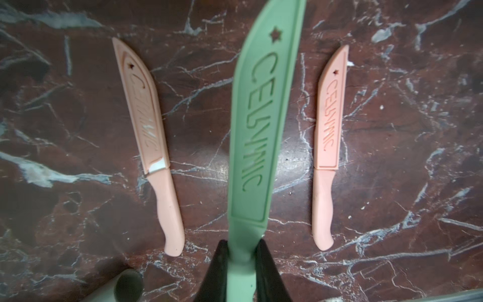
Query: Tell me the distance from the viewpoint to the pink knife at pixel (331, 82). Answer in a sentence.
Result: Seen from the camera, the pink knife at pixel (331, 82) lies at a depth of 119mm.
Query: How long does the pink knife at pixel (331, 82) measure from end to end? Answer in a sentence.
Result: The longest measurement of the pink knife at pixel (331, 82) is around 164mm.
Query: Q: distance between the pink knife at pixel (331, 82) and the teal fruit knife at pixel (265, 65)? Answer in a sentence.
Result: The 3D distance between the pink knife at pixel (331, 82) and the teal fruit knife at pixel (265, 65) comes to 88mm.
